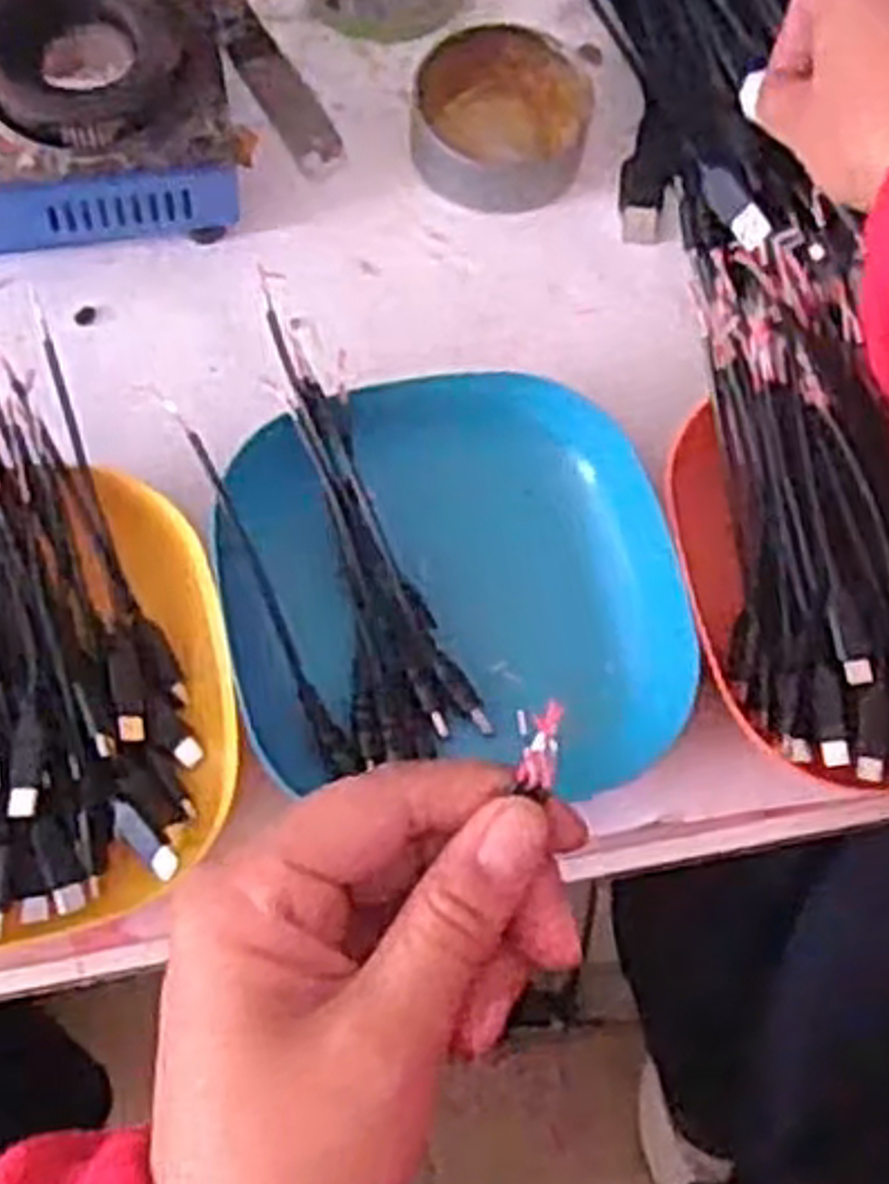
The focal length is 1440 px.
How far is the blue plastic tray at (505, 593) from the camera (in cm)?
44.9
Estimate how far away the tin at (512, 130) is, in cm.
52.4
